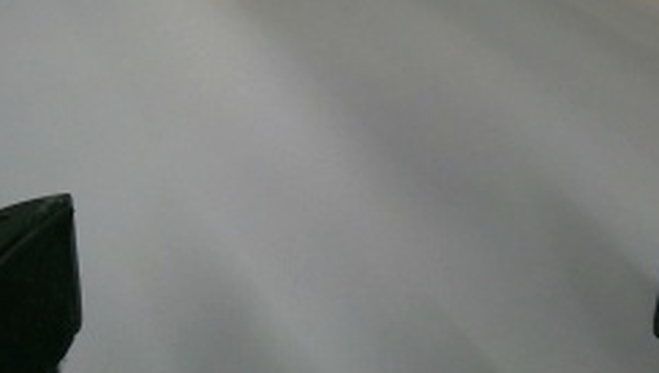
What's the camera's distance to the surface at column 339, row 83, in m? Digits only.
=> 0.182
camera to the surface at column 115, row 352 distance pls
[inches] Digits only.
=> 5.4
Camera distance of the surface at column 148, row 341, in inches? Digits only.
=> 5.4
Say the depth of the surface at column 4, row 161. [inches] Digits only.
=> 6.8
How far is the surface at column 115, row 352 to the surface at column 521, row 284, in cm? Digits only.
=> 9.6
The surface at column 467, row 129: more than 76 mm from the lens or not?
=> Yes.
